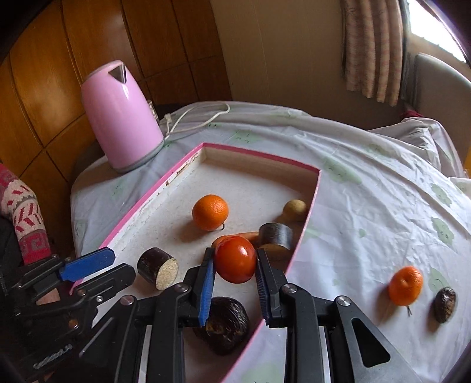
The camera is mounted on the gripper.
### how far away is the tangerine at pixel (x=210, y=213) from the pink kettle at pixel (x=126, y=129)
approximately 27.2 cm

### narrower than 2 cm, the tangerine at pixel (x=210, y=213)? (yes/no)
no

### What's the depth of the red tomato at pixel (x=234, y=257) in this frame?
approximately 10.6 cm

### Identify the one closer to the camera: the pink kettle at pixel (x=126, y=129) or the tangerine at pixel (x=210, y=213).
the tangerine

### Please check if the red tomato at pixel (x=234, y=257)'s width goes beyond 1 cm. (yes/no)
yes

